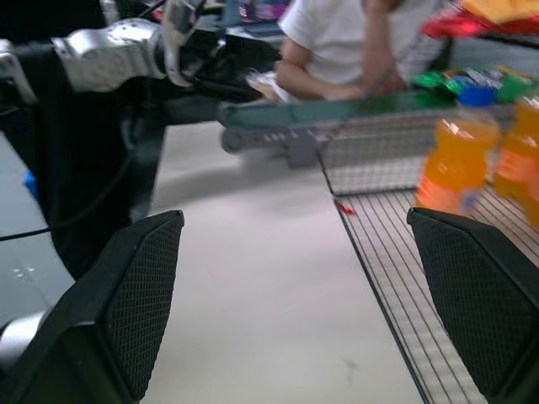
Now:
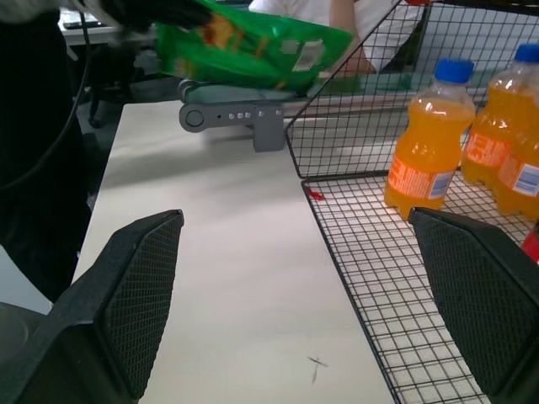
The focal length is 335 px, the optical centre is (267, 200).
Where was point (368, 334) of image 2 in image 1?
[399, 343]
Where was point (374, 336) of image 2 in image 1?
[405, 344]
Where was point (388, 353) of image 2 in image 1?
[419, 362]
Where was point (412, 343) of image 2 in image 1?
[441, 350]
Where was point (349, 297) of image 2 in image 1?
[380, 306]
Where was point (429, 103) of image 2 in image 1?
[455, 126]
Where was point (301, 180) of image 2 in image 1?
[334, 197]
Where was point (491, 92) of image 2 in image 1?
[520, 112]
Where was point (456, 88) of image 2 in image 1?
[481, 112]
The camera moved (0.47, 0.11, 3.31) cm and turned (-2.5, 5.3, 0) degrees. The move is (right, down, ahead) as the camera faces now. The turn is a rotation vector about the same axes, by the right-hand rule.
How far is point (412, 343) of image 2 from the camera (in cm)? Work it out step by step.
In image 1: (441, 350)
Lens distortion: small
With the camera's turn undone = (441, 350) rotated by (2.5, -5.3, 0) degrees = (401, 327)
Disparity in y = 327 − 343 = -16 px
Pixels from centre = 327 − 200 = 127 px
Depth = (focal length × move down − pixels from centre × move ahead) / disparity = (335 × 0.11 − 127 × 3.31) / (-16) = (36.85 − 420.37) / (-16) = -383.52 / (-16) = 24.0 cm
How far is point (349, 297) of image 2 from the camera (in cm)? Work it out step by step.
In image 1: (380, 306)
Lens distortion: small
With the camera's turn undone = (380, 306) rotated by (2.5, -5.3, 0) degrees = (345, 288)
Disparity in y = 288 − 297 = -9 px, too small to triangulate
Depth by eye ≈ 27.6 cm
